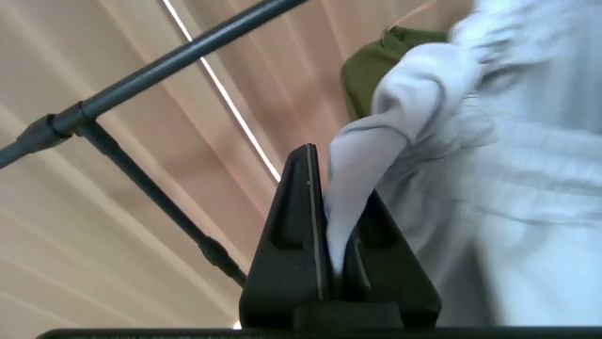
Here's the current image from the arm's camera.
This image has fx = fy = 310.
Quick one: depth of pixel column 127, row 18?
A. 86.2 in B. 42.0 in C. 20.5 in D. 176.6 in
C.
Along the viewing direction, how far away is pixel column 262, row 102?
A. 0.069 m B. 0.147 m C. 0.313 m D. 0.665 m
D.
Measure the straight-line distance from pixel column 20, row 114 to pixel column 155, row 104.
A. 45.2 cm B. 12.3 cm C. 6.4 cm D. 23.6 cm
D.
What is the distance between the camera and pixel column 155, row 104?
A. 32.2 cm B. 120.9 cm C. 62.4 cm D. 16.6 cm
C.
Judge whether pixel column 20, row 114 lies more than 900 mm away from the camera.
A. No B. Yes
A.
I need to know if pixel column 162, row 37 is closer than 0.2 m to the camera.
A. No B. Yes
A.
